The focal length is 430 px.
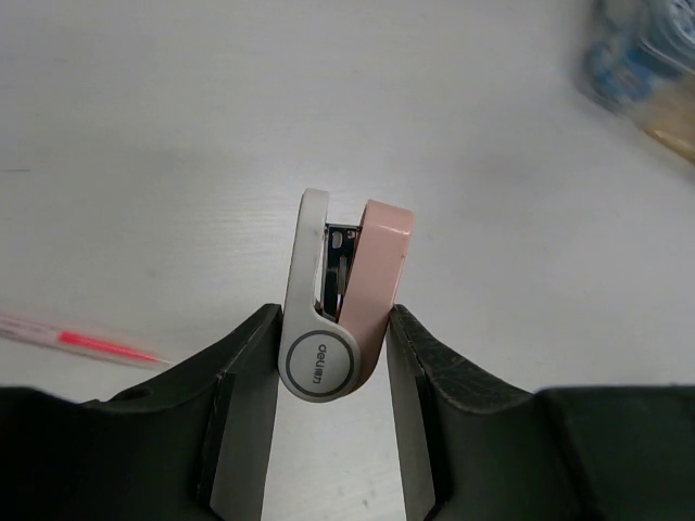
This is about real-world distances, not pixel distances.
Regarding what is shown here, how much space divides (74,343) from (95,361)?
0.013 meters

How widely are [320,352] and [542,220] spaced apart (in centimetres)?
25.8

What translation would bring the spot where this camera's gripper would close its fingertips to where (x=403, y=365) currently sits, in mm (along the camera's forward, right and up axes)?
(-59, 17, -5)

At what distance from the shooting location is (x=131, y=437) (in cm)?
4.8

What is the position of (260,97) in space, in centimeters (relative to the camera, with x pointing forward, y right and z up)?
(25.9, -5.6, 10.4)

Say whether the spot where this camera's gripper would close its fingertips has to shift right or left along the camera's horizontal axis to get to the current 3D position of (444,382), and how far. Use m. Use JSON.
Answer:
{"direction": "right", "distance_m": 0.023}

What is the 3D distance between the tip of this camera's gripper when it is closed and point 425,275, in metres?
0.143

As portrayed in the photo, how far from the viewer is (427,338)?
10.8cm

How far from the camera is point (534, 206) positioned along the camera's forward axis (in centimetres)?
32.2

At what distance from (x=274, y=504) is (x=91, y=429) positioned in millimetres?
219

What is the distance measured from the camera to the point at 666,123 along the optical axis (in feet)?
1.177

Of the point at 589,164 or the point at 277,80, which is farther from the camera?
the point at 589,164

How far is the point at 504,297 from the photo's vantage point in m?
0.301

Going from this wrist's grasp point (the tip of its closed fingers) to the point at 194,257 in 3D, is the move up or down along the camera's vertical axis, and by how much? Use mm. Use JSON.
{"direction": "up", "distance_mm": 21}

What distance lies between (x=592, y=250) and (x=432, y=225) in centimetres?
14.6

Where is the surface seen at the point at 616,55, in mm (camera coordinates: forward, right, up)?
(324, 205, 163)

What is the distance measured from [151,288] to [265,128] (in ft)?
0.376

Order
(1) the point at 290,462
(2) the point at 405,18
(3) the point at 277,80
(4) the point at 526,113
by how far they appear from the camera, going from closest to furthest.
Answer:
(1) the point at 290,462 → (3) the point at 277,80 → (2) the point at 405,18 → (4) the point at 526,113

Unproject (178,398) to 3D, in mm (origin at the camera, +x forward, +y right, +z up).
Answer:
(69, -28, -22)

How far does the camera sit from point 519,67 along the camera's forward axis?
0.336 metres

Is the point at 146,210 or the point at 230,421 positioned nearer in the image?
the point at 230,421

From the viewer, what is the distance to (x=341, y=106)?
0.910 feet

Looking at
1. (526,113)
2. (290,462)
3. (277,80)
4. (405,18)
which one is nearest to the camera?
(290,462)

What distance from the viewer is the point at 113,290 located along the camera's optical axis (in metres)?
0.218

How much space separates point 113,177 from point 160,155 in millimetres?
27

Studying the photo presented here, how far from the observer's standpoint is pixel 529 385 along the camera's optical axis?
29.9 cm
